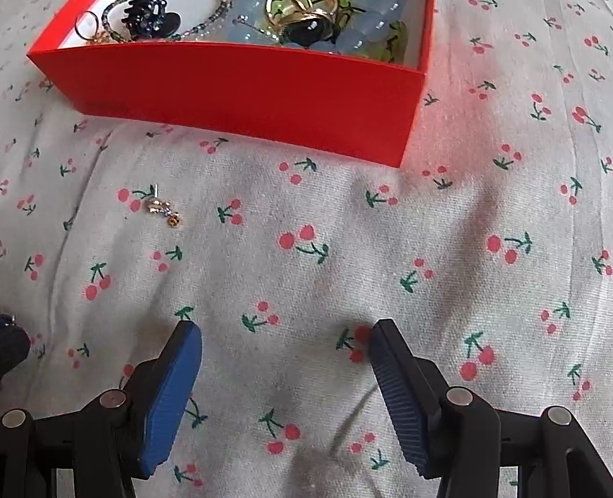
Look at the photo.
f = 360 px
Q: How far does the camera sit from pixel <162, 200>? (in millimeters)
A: 146 millimeters
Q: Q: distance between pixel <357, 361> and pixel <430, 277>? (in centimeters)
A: 4.0 centimeters
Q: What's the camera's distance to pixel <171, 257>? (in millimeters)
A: 140 millimeters
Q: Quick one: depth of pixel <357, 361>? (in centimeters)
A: 11.8 centimeters
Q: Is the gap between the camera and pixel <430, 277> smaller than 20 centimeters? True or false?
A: true
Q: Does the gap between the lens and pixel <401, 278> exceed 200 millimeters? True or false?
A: false
